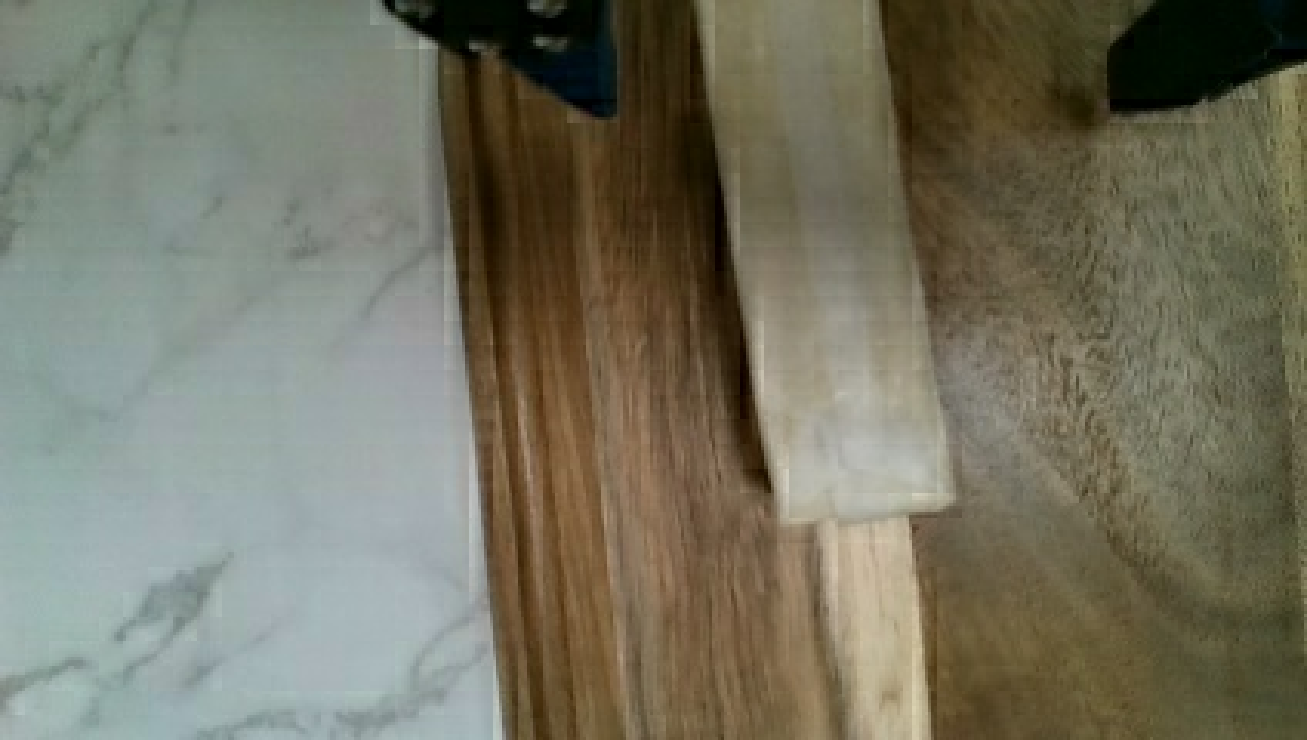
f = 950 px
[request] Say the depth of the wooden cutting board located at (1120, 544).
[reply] ~0.19 m
